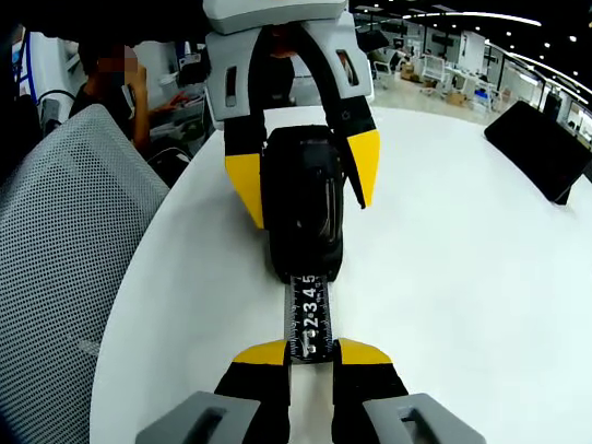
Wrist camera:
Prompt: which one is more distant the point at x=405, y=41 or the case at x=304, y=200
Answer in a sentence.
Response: Comparing the case at x=304, y=200 and the point at x=405, y=41, the more distant object is the point at x=405, y=41.

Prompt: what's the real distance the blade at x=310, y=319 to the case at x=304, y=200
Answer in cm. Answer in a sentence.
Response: Going straight from the blade at x=310, y=319 to the case at x=304, y=200 covers 6.7 centimeters.

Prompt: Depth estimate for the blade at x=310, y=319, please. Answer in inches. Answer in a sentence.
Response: The blade at x=310, y=319 appears at a camera distance of 4.9 inches.

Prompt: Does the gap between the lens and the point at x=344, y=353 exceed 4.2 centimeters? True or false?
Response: true

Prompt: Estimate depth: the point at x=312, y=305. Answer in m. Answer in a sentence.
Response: The point at x=312, y=305 lies at roughly 0.130 meters from the camera.

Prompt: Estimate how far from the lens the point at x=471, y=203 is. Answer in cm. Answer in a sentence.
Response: The z-distance from the camera to the point at x=471, y=203 is 20.1 centimeters.

